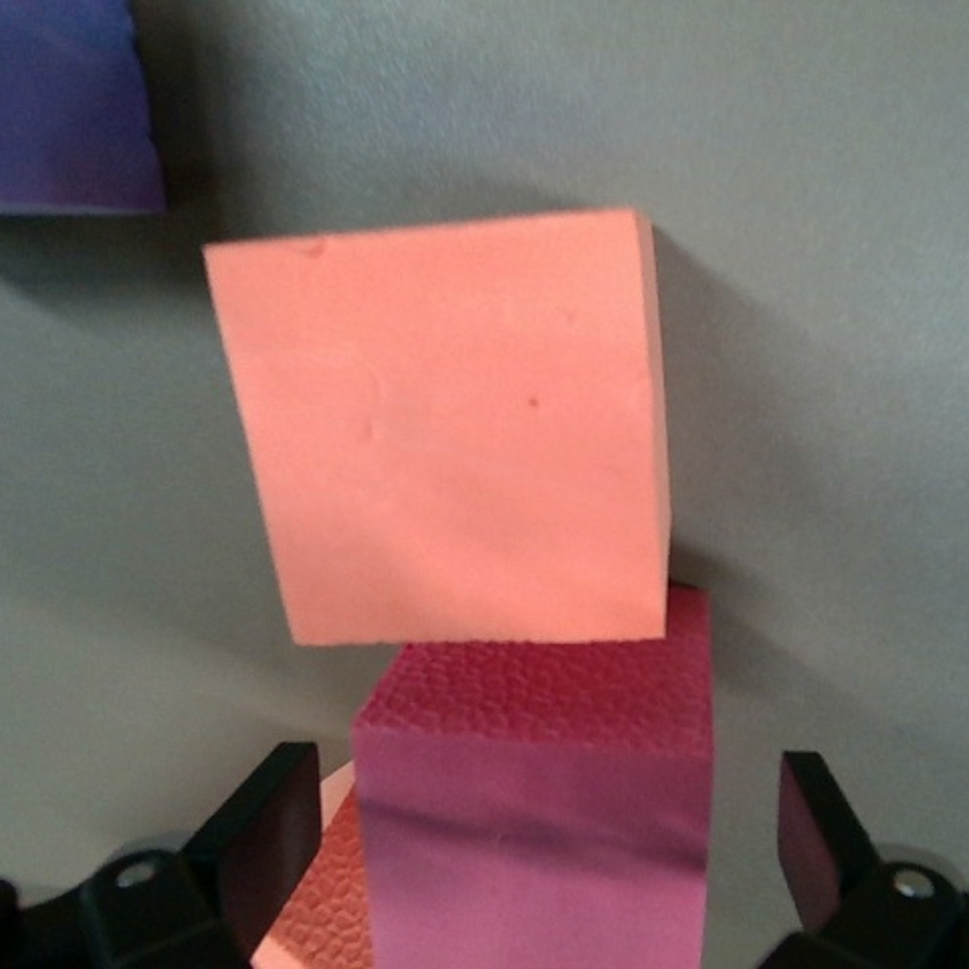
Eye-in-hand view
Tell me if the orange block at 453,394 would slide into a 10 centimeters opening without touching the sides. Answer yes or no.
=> Yes
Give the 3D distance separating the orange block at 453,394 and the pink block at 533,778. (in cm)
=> About 5.7 centimeters
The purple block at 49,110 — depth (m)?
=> About 0.132 meters
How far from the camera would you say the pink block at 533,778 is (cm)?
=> About 11.6 centimeters
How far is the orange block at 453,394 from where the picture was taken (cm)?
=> About 10.9 centimeters
